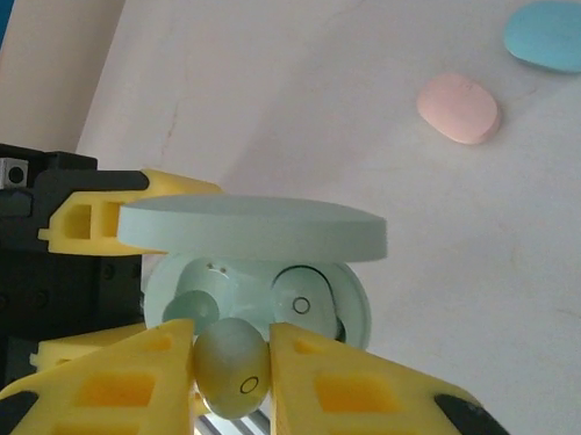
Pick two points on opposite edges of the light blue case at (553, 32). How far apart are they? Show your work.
Actual size ~ 4.5 cm
Edges: (553, 1), (553, 70)
Size in the image = 70 - 1 = 69 px
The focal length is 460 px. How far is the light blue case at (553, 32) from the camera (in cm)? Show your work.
Depth = focal length * actual size / size in the image = 460 * 4.5 / 69 = 30.0 cm
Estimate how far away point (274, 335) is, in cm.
8.2
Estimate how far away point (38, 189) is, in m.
0.143
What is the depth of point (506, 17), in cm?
33.3
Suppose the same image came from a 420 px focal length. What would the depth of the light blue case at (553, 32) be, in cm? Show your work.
Depth = focal length * actual size / size in the image = 420 * 4.5 / 69 = 27.4 cm
